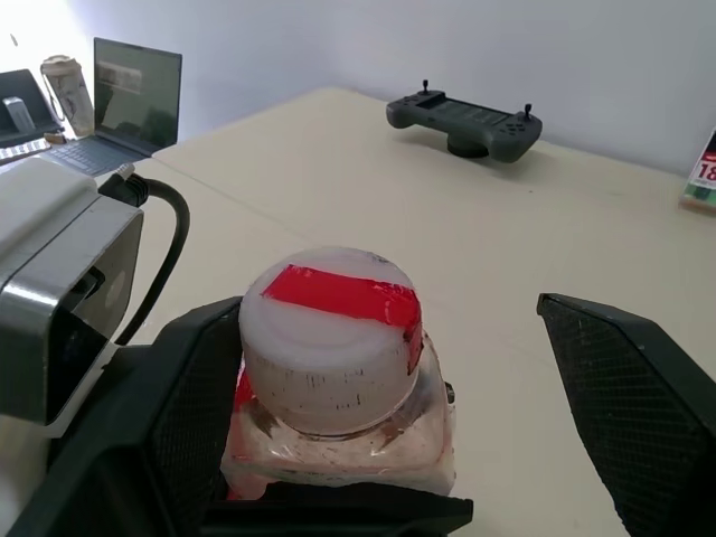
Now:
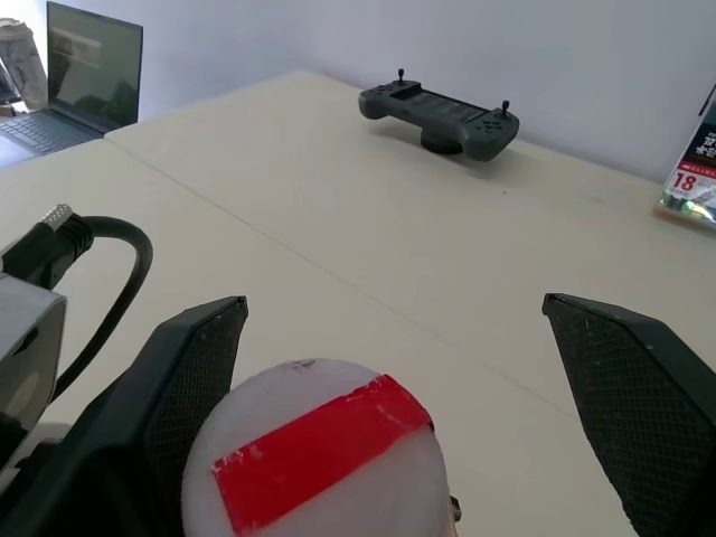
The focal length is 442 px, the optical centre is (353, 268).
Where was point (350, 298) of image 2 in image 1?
hidden
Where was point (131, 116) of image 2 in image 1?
[169, 138]
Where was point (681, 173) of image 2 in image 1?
[706, 164]
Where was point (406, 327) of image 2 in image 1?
[440, 315]
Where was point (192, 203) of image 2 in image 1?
[236, 211]
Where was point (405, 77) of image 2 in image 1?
[429, 87]
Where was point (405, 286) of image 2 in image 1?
[438, 280]
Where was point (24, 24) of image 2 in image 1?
[73, 59]
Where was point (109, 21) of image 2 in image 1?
[150, 52]
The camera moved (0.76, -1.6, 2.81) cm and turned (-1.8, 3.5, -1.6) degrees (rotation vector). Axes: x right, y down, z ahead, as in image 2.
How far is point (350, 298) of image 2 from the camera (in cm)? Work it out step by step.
In image 1: hidden, so can't triangulate
Depth by eye ≈ 36.6 cm
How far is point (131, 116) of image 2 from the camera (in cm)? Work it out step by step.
In image 1: (169, 138)
Lens distortion: small
Corrected for the turn = (169, 138) rotated by (1.8, -3.5, 1.6) degrees = (138, 113)
Parallax in x = 138 - 131 = 7 px, too small to triangulate
Depth by eye ≈ 90.6 cm
